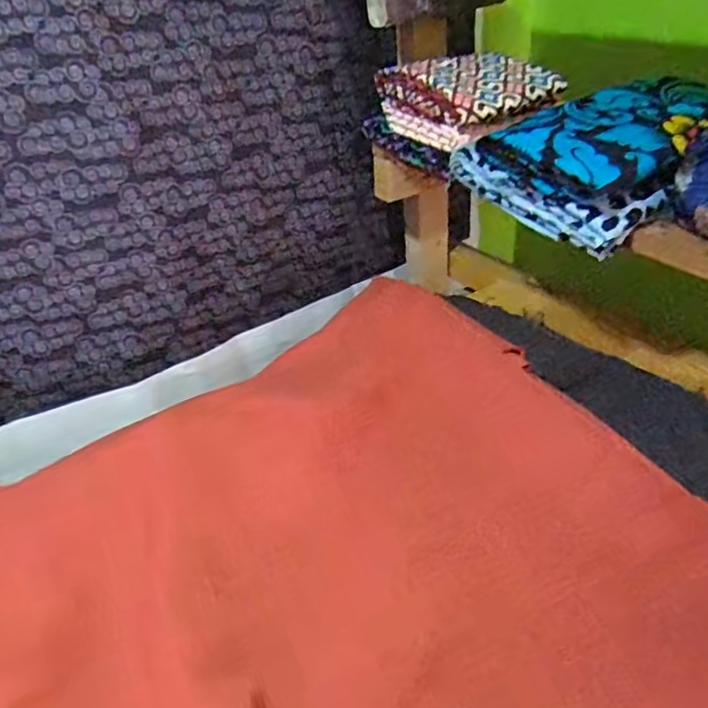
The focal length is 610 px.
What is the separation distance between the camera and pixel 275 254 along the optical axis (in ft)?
2.915

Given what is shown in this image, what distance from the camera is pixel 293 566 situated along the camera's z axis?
20.22 inches

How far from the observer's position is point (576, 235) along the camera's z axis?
56.4 centimetres

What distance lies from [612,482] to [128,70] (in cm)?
64.5

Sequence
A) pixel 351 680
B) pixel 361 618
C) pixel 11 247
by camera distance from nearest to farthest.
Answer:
pixel 351 680 < pixel 361 618 < pixel 11 247

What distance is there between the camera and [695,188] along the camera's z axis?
510mm

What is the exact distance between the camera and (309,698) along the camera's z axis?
41.2 cm

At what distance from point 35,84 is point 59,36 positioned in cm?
5.4

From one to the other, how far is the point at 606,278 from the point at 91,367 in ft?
2.194

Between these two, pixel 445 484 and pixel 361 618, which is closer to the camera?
pixel 361 618

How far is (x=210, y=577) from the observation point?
1.633ft

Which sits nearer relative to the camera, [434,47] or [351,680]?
[351,680]

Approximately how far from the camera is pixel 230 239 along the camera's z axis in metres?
0.834

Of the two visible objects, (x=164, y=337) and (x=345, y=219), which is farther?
(x=345, y=219)

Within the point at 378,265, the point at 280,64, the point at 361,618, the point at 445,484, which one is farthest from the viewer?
the point at 378,265

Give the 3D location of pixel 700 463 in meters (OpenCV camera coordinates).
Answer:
(0.376, 0.118, 0.668)

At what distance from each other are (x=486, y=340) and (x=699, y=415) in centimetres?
23.8

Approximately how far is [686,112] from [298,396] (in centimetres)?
49.8

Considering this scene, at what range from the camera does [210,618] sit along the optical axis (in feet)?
1.527

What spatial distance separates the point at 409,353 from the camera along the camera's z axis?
71.0 cm

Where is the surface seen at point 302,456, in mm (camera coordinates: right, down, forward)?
(-51, 100, 603)

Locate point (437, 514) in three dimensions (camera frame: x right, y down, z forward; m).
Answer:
(0.076, 0.147, 0.562)

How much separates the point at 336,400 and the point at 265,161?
1.174 feet
